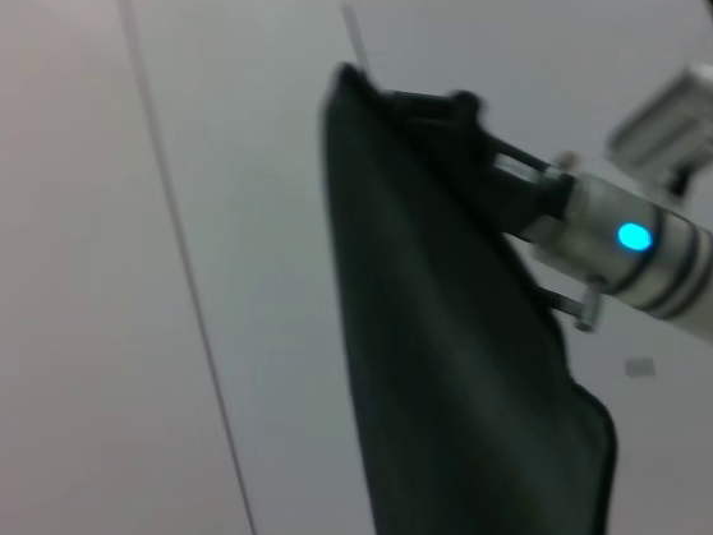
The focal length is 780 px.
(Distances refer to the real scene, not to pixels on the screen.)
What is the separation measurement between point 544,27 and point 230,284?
460 mm

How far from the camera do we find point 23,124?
1.851 feet

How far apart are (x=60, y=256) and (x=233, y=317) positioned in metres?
0.15

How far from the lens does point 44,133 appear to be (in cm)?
57.5

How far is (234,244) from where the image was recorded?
67.9cm

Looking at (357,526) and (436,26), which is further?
(436,26)

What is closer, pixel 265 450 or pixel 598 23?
pixel 265 450

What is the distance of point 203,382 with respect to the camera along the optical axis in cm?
59.6

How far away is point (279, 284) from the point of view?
2.306 ft

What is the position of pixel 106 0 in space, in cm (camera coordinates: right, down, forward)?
(-21.5, -23.1, 67.5)

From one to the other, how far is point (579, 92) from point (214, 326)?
467 mm

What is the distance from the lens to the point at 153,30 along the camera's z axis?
710mm

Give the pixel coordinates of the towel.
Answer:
(449,387)

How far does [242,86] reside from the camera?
78.3 cm

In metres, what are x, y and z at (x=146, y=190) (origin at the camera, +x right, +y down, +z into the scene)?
(-0.170, -0.062, 0.630)

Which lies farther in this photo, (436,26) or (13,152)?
(436,26)

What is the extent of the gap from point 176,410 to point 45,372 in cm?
10.1

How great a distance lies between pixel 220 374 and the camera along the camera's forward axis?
60.9 cm
